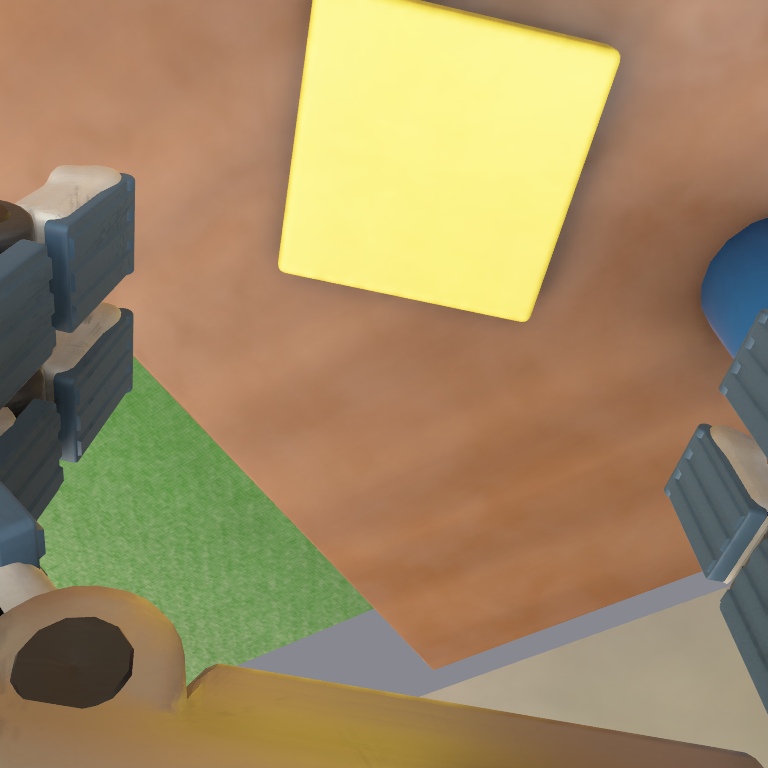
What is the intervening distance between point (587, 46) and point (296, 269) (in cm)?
11.2

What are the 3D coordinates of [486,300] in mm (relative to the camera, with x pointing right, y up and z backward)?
(35, 29, -248)

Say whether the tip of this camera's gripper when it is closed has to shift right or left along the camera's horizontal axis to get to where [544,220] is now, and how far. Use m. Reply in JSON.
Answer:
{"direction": "right", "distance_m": 0.043}

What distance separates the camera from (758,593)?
125 mm

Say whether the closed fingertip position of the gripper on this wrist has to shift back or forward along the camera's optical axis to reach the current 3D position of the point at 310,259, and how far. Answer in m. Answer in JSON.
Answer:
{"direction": "forward", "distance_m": 0.095}

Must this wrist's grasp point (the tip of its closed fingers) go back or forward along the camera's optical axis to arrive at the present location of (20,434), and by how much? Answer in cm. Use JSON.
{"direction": "back", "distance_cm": 3.9}

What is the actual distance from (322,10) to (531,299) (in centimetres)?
11.1

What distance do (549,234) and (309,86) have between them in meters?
0.088

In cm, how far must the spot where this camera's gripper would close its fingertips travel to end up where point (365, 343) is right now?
13.0

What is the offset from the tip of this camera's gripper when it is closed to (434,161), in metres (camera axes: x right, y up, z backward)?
(0.007, 0.062, -0.076)

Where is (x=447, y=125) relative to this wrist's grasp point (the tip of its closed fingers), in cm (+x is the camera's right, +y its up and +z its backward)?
(1.0, 7.1, -7.0)

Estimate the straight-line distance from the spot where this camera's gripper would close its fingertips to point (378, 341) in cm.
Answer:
12.9

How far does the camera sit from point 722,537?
0.137 metres

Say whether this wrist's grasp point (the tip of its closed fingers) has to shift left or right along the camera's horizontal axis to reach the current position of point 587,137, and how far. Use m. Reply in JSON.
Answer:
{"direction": "right", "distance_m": 0.052}

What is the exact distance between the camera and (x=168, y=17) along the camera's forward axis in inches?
8.66

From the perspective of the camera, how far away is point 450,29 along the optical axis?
0.669 ft

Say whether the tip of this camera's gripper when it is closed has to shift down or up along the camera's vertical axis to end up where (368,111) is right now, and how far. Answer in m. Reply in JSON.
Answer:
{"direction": "up", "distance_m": 0.075}

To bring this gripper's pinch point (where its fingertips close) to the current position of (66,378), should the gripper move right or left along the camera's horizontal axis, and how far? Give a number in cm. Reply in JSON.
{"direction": "left", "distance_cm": 6.4}

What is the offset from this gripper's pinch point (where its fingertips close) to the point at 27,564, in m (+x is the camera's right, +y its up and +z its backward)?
(-0.040, -0.023, 0.086)

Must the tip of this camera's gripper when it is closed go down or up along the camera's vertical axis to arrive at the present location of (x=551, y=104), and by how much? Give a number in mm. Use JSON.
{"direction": "up", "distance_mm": 75}
